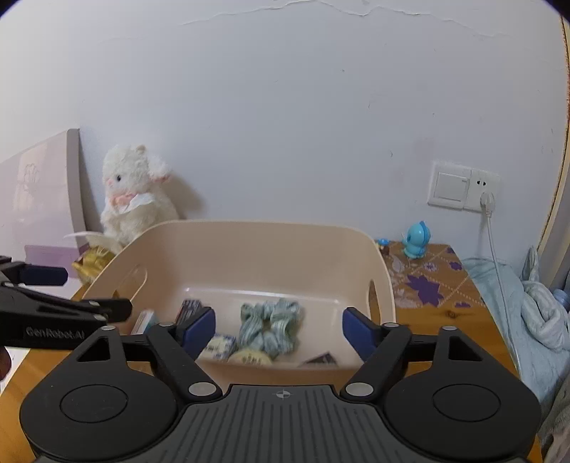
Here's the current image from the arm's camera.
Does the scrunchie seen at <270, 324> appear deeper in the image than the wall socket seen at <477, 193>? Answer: No
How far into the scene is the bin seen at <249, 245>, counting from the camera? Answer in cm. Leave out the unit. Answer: 34.7
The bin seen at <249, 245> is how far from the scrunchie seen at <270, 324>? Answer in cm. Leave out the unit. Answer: 10.8
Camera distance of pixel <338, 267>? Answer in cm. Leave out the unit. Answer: 34.1
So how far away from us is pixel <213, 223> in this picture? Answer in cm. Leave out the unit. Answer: 33.8
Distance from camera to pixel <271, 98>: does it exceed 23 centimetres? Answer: Yes
